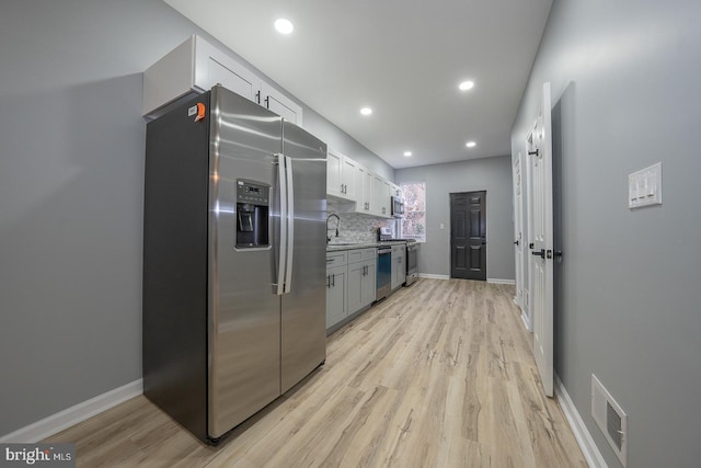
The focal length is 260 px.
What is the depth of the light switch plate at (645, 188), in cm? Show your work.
Edges: (660, 162), (629, 208)
Real size ~ 19.0 cm
Size in pixels = sqrt((660 - 629)**2 + (208 - 162)**2) = 55 px
Depth = focal length * real size / size in pixels = 260 * 19.0 / 55 = 89.8 cm
